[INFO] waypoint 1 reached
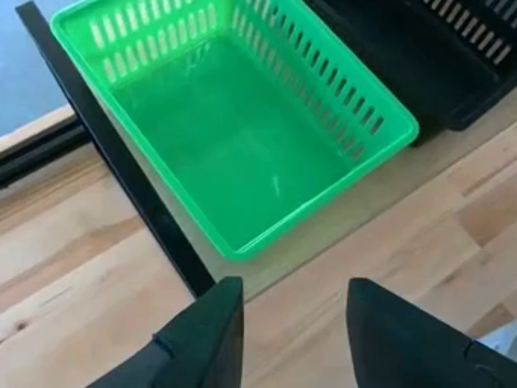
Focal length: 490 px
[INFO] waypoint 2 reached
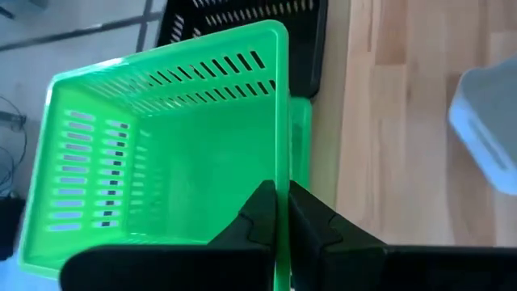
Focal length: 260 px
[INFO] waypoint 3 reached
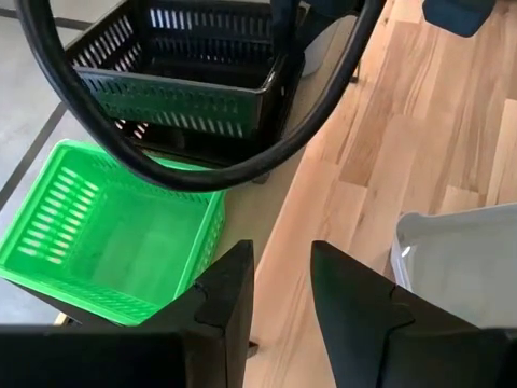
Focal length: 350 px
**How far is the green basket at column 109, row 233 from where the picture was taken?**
31.5 cm

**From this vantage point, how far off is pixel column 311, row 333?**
39.0 cm

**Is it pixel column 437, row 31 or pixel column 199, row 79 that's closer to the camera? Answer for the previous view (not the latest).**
pixel column 199, row 79

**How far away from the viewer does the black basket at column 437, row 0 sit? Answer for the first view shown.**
33.4 cm

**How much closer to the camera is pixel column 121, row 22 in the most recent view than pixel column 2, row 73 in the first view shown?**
126.5 cm

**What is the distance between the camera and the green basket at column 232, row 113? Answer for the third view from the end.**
30.6 cm

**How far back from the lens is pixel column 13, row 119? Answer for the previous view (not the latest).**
227.3 cm

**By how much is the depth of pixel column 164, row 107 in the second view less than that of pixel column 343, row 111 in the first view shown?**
8.7 cm

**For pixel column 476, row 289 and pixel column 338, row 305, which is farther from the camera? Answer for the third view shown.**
pixel column 476, row 289

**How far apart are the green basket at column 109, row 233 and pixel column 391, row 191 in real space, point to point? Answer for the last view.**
32.9 cm

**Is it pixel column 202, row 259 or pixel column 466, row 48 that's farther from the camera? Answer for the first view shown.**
pixel column 466, row 48

